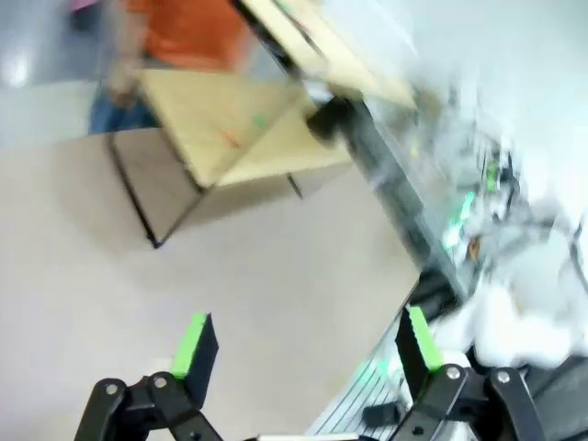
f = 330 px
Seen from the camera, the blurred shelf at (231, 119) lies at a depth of 449 millimeters.
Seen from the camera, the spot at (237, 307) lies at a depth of 535 millimeters.
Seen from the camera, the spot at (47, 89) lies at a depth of 1052 millimeters.
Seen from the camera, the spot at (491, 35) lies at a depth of 1985 millimeters.
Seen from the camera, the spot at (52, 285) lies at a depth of 333 millimeters.
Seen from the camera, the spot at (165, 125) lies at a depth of 358 millimeters.
